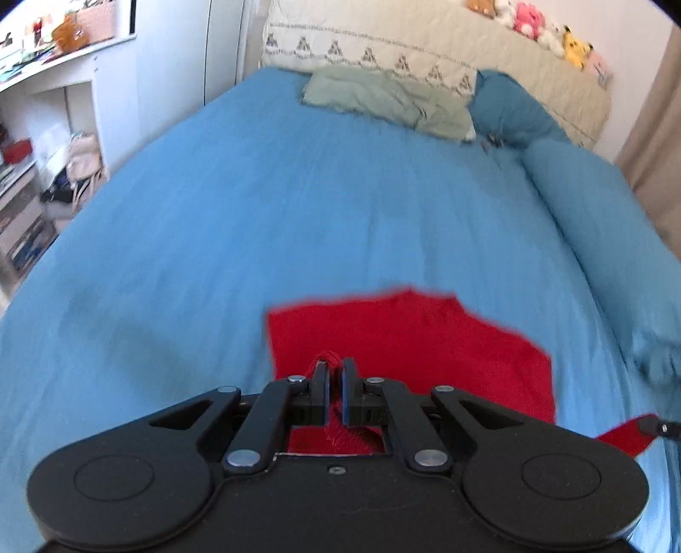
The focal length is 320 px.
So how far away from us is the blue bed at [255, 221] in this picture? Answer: I'd say 52.6cm.
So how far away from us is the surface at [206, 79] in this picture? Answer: I'd say 108.2cm.
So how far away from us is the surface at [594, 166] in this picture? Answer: I'd say 74.1cm.
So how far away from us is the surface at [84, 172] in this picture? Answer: I'd say 65.6cm.
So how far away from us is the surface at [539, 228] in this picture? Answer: I'd say 73.2cm.
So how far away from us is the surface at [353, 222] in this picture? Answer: I'd say 57.8cm.
